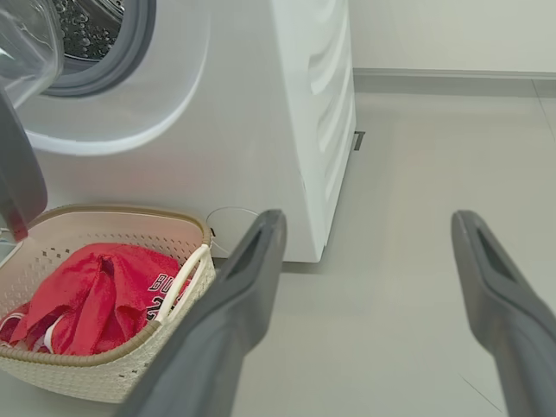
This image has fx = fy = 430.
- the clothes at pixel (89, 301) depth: 0.572 meters
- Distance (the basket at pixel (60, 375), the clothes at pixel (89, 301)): 0.094 meters
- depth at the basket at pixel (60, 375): 0.510 meters
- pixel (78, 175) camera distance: 0.644 meters
